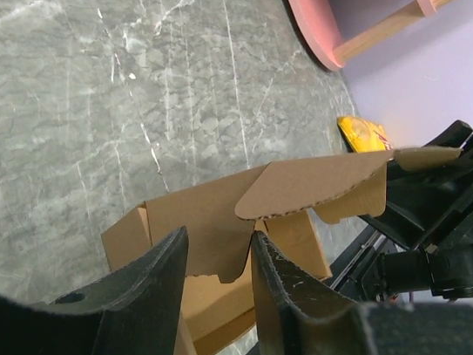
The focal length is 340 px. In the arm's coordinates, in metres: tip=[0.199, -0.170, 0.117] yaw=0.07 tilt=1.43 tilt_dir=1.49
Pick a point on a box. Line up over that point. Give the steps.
Box: at (313, 187)
Where the gripper would land: (191, 245)
Gap right in the image ≈ 0.017 m
Gap up in the image ≈ 0.017 m
Image right, in the arm's axes = (cos(yaw), sin(yaw)) = (cos(0.07), sin(0.07)) = (0.998, 0.070)
Image up, in the arm's axes = (-sin(yaw), cos(yaw)) = (-0.070, 0.998)
Move = gap right · image right + gap up · image up = 0.017 · (0.998, 0.070) + 0.017 · (-0.070, 0.998) = (0.016, 0.018) m
New position = tip + move = (0.199, -0.170) + (0.016, 0.018) = (0.215, -0.152) m
Length of the move = √(0.016² + 0.018²) = 0.024 m
Lined up already (within 0.02 m)? 0.024 ≥ 0.02, so no
